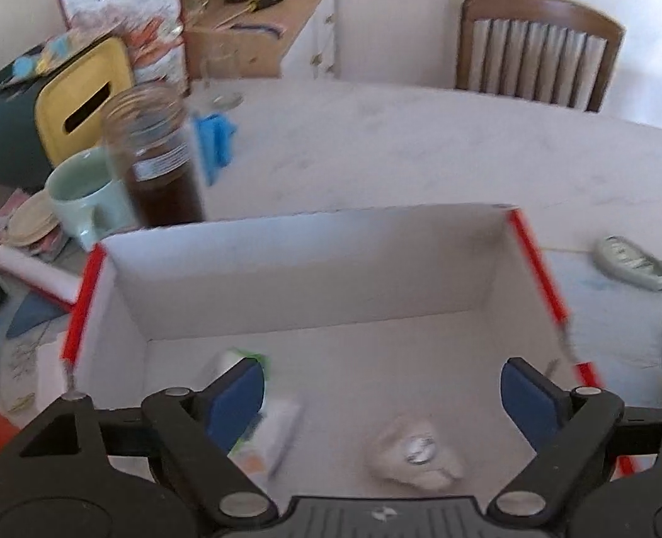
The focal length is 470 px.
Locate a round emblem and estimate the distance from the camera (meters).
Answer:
[417, 454], 0.261 meters

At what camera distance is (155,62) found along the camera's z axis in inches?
21.91

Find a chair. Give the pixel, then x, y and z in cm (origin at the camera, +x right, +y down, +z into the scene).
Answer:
(540,48), at (53.8, -58.2, 105.2)

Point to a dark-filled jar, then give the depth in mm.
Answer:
(159, 155), 270 mm

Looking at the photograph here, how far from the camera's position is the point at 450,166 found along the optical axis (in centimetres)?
49.6

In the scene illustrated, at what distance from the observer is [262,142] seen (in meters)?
0.540

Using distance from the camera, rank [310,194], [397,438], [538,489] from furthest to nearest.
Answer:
[310,194] > [397,438] > [538,489]

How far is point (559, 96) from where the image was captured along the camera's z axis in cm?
112.4

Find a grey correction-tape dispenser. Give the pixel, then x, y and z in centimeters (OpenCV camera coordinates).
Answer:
(631, 265), at (27.4, -0.1, 37.0)

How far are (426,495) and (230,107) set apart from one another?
1.730 feet

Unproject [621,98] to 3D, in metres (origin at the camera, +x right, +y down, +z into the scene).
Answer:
(0.859, -0.512, 1.149)

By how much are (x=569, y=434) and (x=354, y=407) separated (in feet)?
0.813

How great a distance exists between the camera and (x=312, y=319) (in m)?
0.351

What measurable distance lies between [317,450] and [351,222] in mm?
149

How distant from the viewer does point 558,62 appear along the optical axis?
1.060 meters

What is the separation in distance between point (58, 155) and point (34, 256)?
10.9cm

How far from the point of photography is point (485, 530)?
0.174ft

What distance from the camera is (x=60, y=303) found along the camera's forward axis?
0.372m

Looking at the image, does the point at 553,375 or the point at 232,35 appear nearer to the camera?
the point at 553,375

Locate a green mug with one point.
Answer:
(86, 199)

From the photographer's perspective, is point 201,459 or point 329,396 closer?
point 201,459

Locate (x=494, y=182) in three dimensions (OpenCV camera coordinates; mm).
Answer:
(173, -92, 475)
